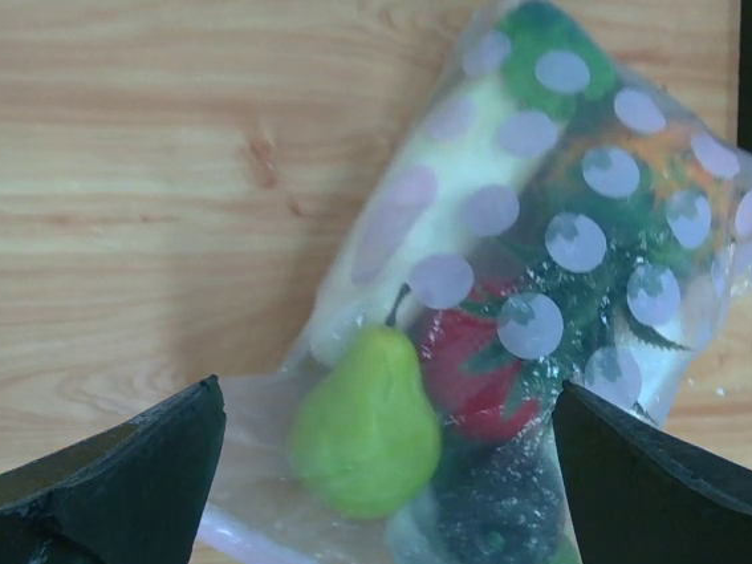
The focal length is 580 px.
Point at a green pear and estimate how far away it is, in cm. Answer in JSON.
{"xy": [365, 438], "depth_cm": 23.9}
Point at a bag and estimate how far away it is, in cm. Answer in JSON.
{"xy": [568, 228], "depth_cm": 23.9}
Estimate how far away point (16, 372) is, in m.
0.268
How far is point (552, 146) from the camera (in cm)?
25.7
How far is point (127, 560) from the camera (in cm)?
9.4
